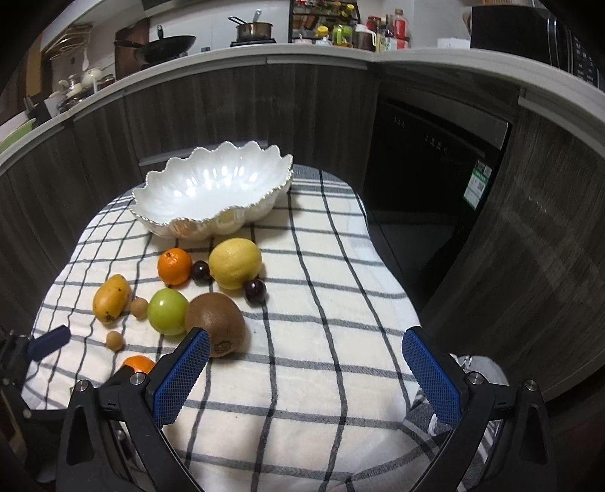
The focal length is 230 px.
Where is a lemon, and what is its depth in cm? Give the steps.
Pixel: (234, 262)
Edge pixels: (213, 278), (256, 246)
Size in pixels = √((256 − 213)² + (278 − 246)²) = 54 px
Physical size ≈ 5.9 cm
Depth = focal length × physical size ÷ size in pixels = 230 × 5.9 ÷ 54 = 25.1 cm
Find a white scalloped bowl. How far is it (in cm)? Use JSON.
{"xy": [208, 193], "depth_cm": 41.5}
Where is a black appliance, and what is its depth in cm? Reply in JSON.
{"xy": [435, 151], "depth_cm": 42.8}
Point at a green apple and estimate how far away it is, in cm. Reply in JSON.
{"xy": [166, 310], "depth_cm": 19.0}
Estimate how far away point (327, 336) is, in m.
0.225
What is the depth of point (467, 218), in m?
0.365
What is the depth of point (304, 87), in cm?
66.5
